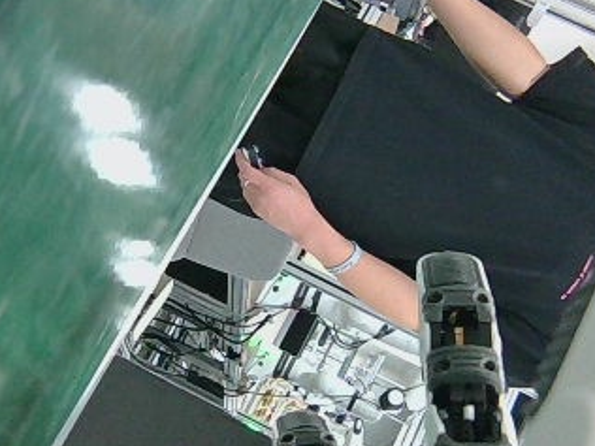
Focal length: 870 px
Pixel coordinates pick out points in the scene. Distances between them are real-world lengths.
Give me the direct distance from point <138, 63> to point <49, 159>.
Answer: about 30 millimeters
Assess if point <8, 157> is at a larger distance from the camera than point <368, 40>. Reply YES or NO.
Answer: NO
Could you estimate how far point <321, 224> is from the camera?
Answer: about 1225 millimeters
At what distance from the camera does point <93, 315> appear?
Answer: about 237 millimeters
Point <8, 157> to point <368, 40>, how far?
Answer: about 1152 millimeters
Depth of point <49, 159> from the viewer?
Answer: about 152 millimeters
